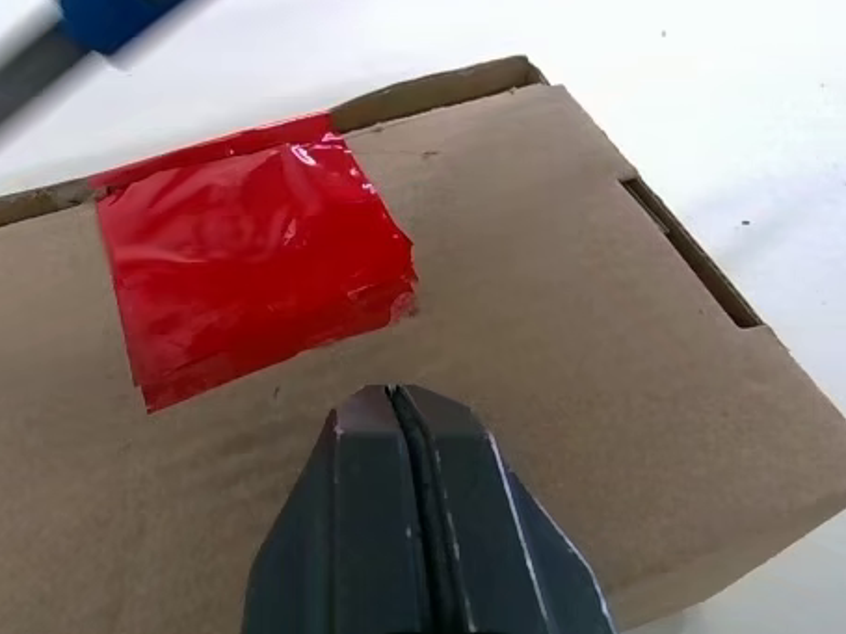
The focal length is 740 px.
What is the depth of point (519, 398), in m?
0.105
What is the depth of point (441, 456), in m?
0.072
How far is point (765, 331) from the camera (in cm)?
11.1
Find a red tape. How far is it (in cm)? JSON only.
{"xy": [255, 248], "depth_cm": 12.5}
